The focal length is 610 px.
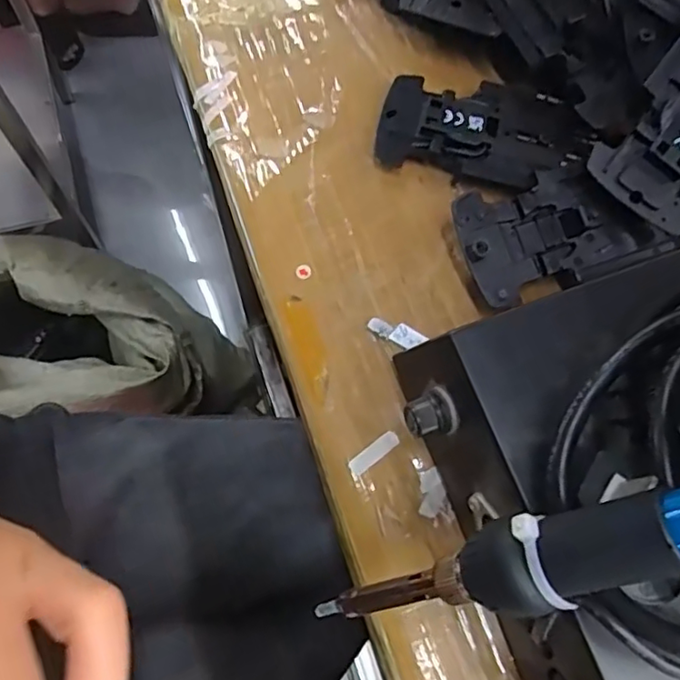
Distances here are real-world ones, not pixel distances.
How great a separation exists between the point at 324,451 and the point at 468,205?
107mm

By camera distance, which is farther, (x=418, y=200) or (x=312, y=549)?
(x=312, y=549)

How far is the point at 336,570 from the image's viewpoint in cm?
40.2

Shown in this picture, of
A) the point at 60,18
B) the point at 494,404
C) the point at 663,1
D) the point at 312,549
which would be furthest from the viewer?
the point at 60,18

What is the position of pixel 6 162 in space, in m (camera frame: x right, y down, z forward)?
(-0.566, -0.302, 1.038)

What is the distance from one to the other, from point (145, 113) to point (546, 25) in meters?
1.087

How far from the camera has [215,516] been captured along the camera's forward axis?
1.288 feet

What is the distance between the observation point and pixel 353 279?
24.4 cm

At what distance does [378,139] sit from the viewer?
25.9cm

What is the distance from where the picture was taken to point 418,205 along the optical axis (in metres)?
0.256

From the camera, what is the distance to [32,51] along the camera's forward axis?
3.534ft

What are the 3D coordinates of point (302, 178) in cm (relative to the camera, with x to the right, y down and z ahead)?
(-1.6, -6.8, 25.9)

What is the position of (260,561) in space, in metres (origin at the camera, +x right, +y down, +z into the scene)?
(-0.052, 0.144, 0.397)

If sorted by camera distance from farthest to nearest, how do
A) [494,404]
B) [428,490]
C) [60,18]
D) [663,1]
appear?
[60,18]
[663,1]
[428,490]
[494,404]

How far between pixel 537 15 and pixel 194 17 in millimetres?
154

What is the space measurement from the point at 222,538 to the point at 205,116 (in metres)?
0.257

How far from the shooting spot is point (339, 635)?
0.464 meters

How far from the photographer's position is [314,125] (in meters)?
0.266

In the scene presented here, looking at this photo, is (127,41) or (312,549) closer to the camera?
(312,549)

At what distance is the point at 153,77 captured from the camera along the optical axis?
1.197 metres

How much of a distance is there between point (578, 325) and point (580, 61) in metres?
0.130

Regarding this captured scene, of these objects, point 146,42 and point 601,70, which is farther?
point 146,42

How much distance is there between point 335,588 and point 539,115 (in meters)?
0.311
